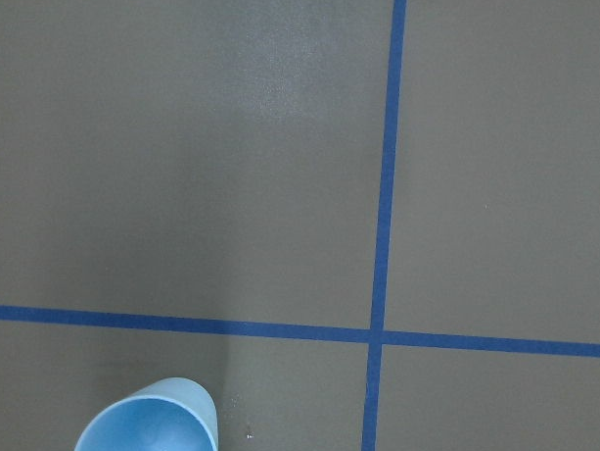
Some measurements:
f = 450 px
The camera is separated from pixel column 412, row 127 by 342 mm.
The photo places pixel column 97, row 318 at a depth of 317 mm.
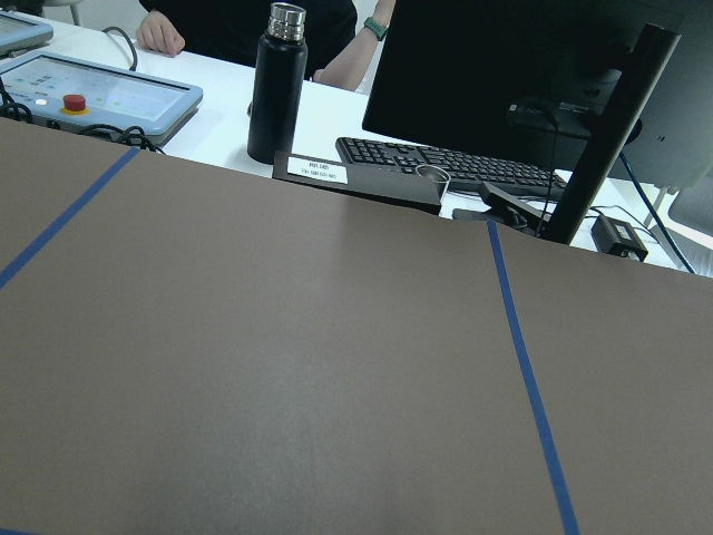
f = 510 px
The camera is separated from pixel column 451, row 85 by 618 mm.
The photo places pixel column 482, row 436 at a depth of 349 mm.
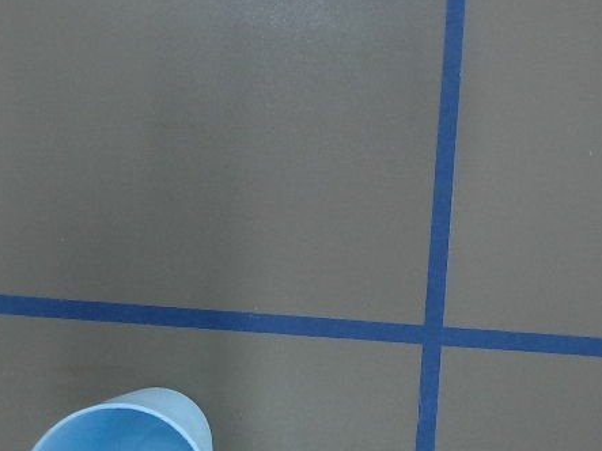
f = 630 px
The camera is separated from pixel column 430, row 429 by 330 mm.
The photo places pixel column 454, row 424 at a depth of 330 mm.
